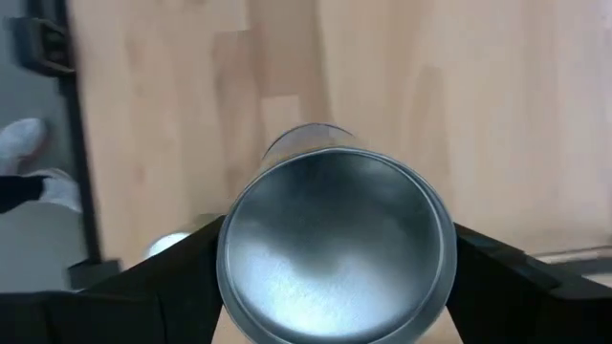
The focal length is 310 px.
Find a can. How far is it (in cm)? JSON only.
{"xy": [337, 254], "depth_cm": 8.6}
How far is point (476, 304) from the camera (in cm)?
7.8
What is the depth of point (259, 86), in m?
0.350
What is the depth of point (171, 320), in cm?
6.4
